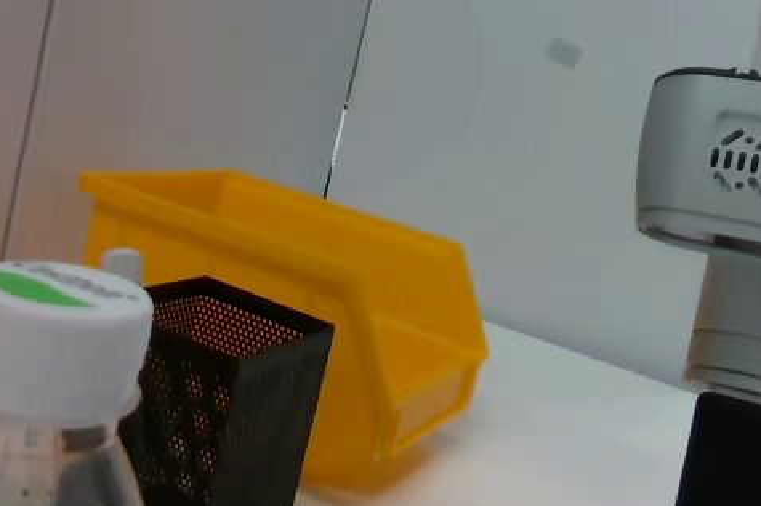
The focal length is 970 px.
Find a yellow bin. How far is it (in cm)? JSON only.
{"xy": [242, 229], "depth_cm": 51.3}
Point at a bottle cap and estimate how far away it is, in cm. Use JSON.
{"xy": [50, 335], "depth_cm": 15.7}
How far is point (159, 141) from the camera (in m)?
0.696
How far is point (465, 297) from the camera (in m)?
0.603
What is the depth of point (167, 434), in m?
0.367
